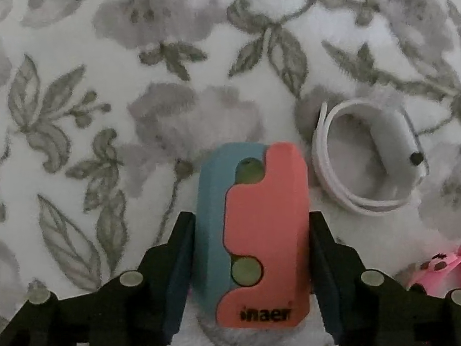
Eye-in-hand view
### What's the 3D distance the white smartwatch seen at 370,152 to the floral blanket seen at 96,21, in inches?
approximately 7 inches

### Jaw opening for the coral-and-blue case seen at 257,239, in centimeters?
approximately 4 centimeters

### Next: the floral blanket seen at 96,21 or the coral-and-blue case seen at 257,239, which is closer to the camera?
the coral-and-blue case

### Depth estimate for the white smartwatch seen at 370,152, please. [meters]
approximately 0.15 meters

